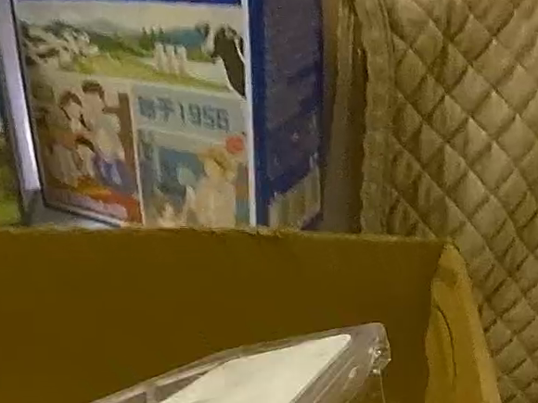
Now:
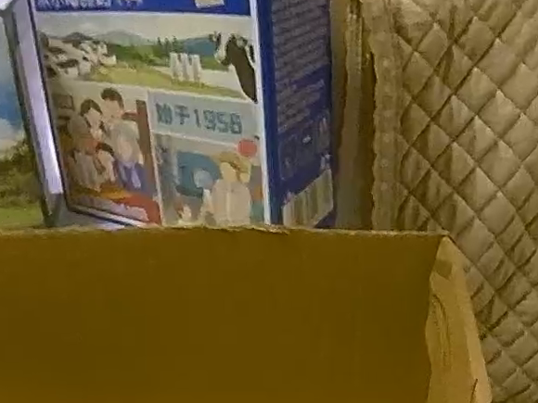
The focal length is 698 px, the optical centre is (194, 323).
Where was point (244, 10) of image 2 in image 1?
[234, 0]
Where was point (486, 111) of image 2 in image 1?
[480, 112]
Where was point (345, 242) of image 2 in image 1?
[343, 247]
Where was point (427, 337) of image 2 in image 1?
[425, 350]
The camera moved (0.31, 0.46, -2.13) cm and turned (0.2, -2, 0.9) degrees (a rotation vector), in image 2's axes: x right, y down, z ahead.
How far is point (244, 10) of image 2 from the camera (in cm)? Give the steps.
Match in image 1: (234, 0)
Lens distortion: too large to triangulate
Estimated depth ≈ 41.0 cm
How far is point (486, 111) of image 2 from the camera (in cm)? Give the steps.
Match in image 1: (480, 112)
Lens distortion: too large to triangulate
Estimated depth ≈ 52.7 cm
